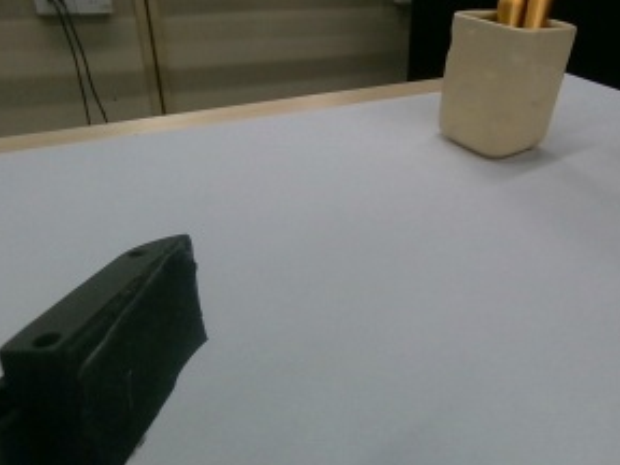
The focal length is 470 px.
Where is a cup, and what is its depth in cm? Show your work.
Position in the image: (502, 80)
Endpoints: (490, 155), (514, 28)
Span in the image = √((514 − 490)² + (155 − 28)²) = 129 px
True span ≈ 10.1 cm
Distance = focal length × true span ÷ span in the image = 470 × 10.1 ÷ 129 = 36.8 cm
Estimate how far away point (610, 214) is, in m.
0.341
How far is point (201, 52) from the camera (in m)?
1.423
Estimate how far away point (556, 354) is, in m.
0.221
